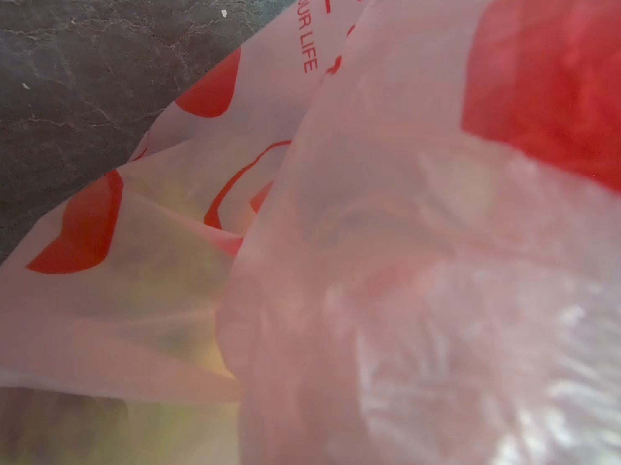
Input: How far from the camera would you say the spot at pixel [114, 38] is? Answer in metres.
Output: 0.204 m.
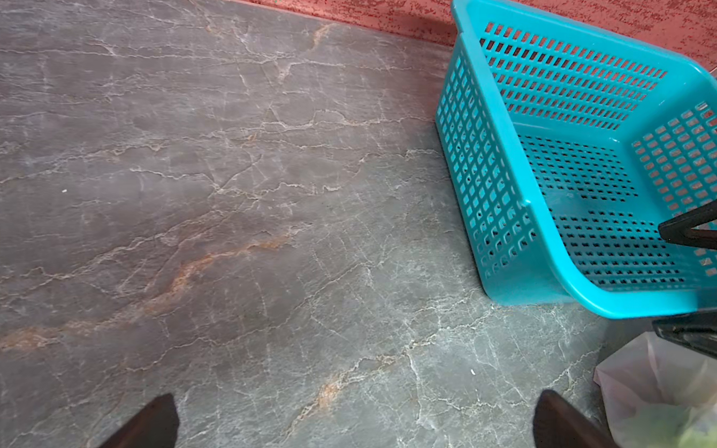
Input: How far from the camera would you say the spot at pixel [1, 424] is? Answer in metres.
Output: 0.174 m.
